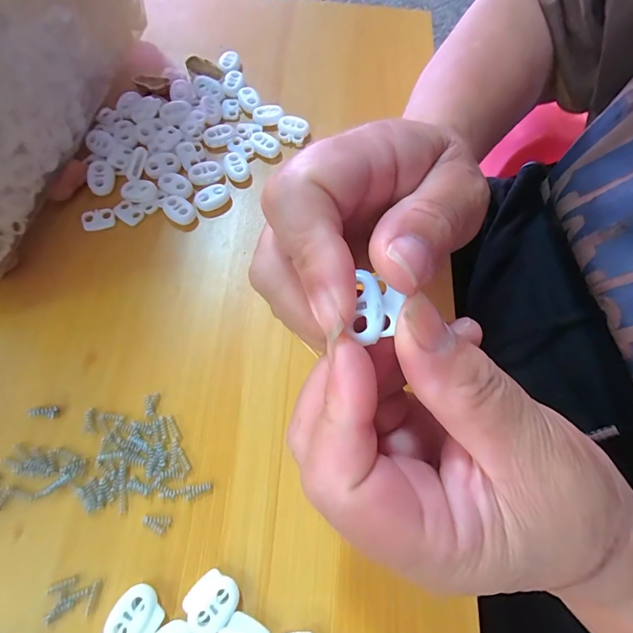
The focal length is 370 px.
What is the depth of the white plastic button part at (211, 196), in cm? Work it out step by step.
Opposite edges: (195, 205), (229, 191)
Real size ≈ 2.3 cm
Apparent size = √((229 − 195)² + (205 − 191)²) = 37 px
Distance from the camera = focal length × real size / apparent size = 370 × 2.3 / 37 = 23.0 cm
